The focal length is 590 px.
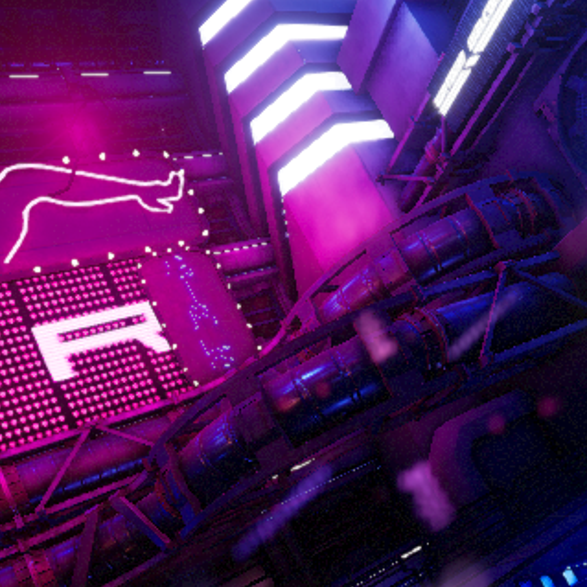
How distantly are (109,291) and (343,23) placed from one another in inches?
597

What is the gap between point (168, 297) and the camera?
22773 mm

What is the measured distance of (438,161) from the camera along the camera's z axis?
19.9m

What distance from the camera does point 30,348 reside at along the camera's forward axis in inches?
809

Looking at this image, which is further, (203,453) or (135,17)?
(135,17)

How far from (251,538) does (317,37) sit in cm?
2013

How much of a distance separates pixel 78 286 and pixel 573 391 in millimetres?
16706

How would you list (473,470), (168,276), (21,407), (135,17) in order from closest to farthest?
(473,470) → (21,407) → (168,276) → (135,17)

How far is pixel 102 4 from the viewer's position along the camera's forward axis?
3843 cm

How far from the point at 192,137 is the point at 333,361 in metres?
20.6

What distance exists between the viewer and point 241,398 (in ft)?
39.2

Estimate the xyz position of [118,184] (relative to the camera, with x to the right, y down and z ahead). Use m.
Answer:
(-6.28, -3.75, 24.93)

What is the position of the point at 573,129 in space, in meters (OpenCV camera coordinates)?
(7.92, -4.53, 16.57)

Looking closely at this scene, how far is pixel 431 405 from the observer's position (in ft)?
43.3

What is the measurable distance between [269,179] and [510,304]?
45.6 ft

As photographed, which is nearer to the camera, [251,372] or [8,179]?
[251,372]

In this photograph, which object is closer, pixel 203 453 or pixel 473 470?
pixel 203 453

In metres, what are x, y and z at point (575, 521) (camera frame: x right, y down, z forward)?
(6.21, 5.01, 11.54)

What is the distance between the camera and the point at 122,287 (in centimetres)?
2259

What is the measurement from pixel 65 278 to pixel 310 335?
13.1 m

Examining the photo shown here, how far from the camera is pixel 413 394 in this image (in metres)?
11.2

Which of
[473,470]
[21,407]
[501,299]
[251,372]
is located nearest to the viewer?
[251,372]

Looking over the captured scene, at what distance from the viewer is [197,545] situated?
1691 cm
